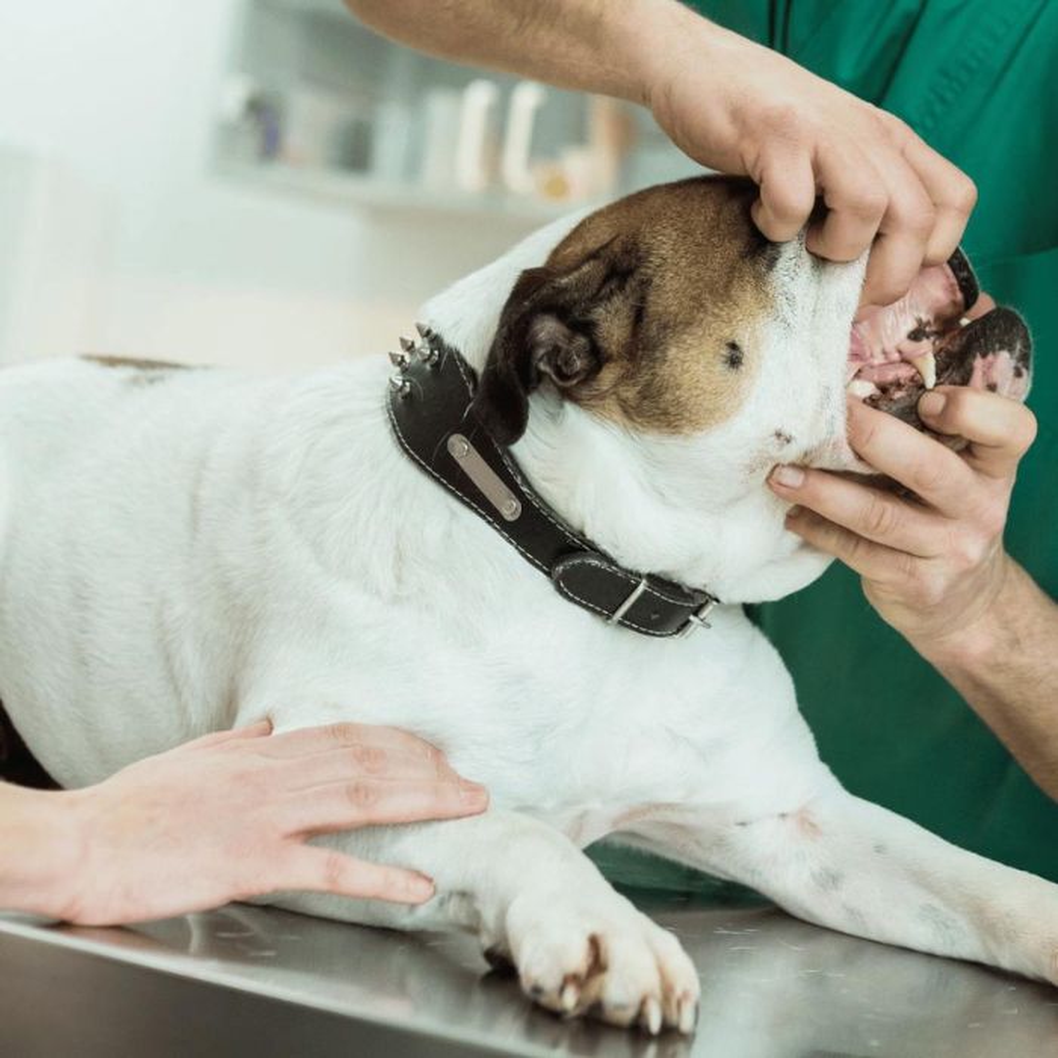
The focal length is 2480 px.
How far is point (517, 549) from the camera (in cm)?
111.0
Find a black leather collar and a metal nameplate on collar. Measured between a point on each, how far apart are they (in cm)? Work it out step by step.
Black leather collar: at (516, 501), depth: about 110.4 cm
Metal nameplate on collar: at (484, 476), depth: about 110.6 cm
Gap in the image plane: about 1.8 cm
Depth gap = 110.6 - 110.4 = 0.2 cm
Total distance = sqrt(gap in the image plane^2 + depth gap^2) = sqrt(1.8^2 + 0.2^2) = 1.8 cm
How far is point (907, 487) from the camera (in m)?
1.11
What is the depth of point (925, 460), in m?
1.09
